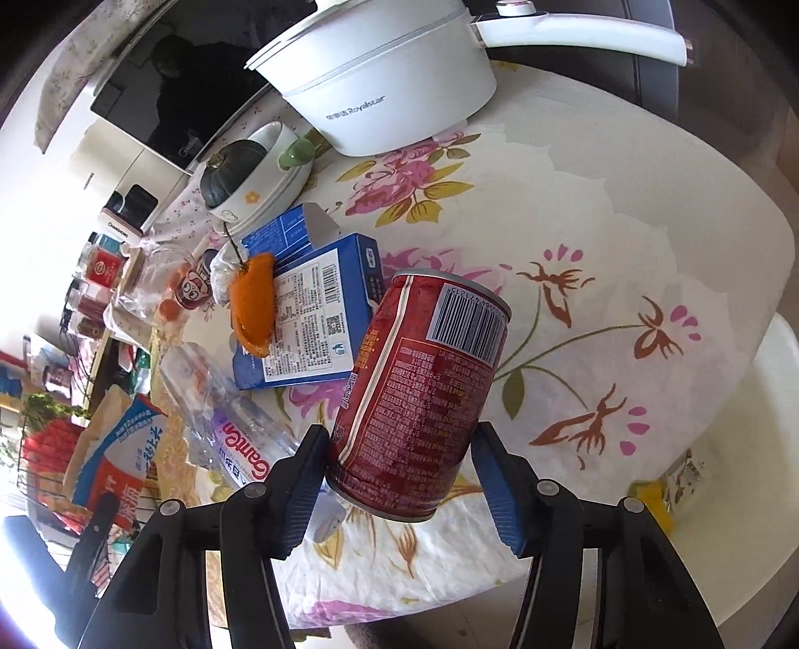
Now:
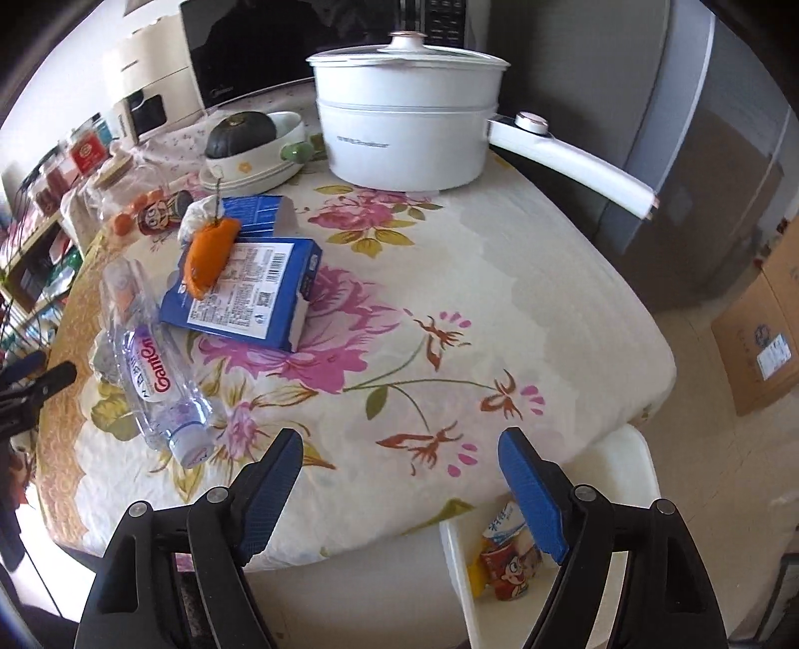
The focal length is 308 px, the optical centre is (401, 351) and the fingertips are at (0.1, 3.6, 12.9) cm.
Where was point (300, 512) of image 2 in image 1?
[463, 550]
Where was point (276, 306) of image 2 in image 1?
[351, 326]
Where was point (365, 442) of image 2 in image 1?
[517, 447]
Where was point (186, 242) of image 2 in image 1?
[226, 302]
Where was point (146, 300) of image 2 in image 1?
[215, 377]
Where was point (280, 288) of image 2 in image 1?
[346, 304]
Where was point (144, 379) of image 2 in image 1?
[240, 470]
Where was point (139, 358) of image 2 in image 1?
[226, 449]
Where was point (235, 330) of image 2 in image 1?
[319, 372]
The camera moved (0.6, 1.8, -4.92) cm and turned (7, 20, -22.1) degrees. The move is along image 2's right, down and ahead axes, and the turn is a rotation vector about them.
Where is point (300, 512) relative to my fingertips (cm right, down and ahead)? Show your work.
In image 1: (463, 550)
Lens distortion: too large to triangulate
Depth by eye ≈ 17.4 cm
Right of the camera ≈ -6.6 cm
Down from the camera ≈ 10.6 cm
From the fingertips = (right, down, depth) − fingertips = (-6.6, 10.6, 17.4) − (0.1, 3.6, 12.9) = (-6.7, 7.0, 4.5) cm
Would the fingertips close on that exact spot? no
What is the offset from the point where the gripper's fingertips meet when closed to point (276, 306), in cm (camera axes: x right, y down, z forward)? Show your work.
In image 1: (351, 326)
Lens distortion: too large to triangulate
Depth by eye ≈ 21.5 cm
Right of the camera ≈ -9.3 cm
Down from the camera ≈ -3.4 cm
From the fingertips = (right, down, depth) − fingertips = (-9.3, -3.4, 21.5) − (0.1, 3.6, 12.9) = (-9.4, -7.0, 8.6) cm
Would the fingertips close on that exact spot? no
